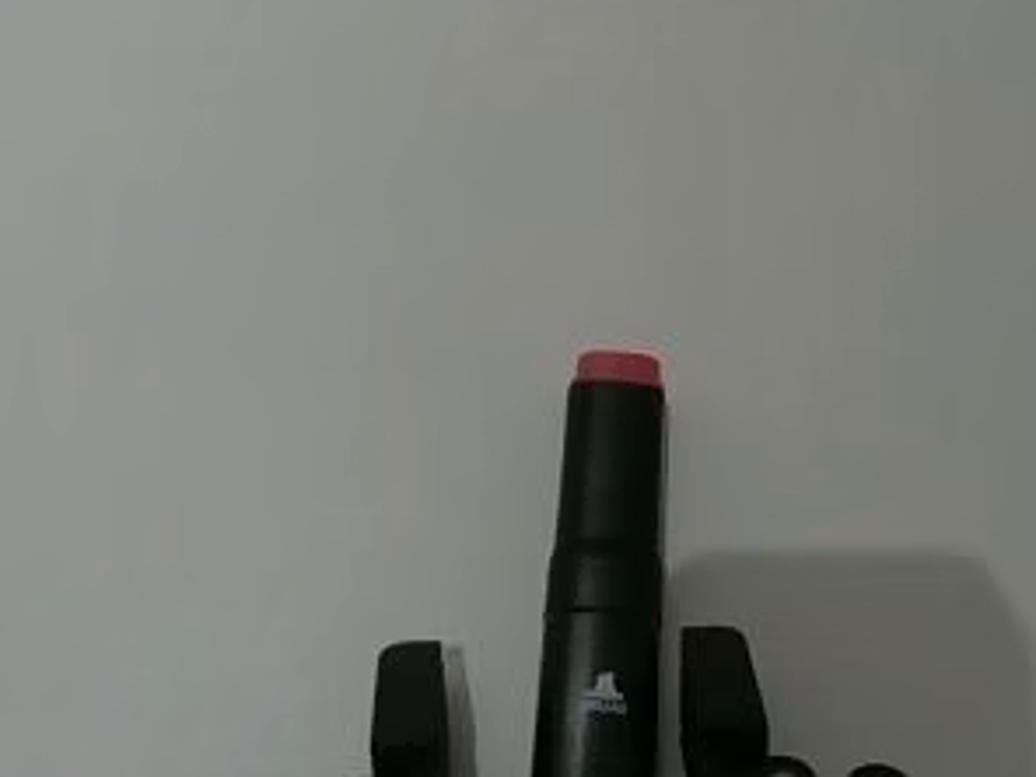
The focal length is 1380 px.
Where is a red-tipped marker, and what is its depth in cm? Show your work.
Location: (603, 558)
Edges: (543, 658), (658, 668)
Span in the image = √((658 - 543)² + (668 - 658)²) = 115 px
Real span ≈ 1.4 cm
Depth = focal length × real span / span in the image = 1380 × 1.4 / 115 = 16.8 cm
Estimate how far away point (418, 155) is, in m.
0.217
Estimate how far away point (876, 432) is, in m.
0.201
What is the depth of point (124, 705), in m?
0.187
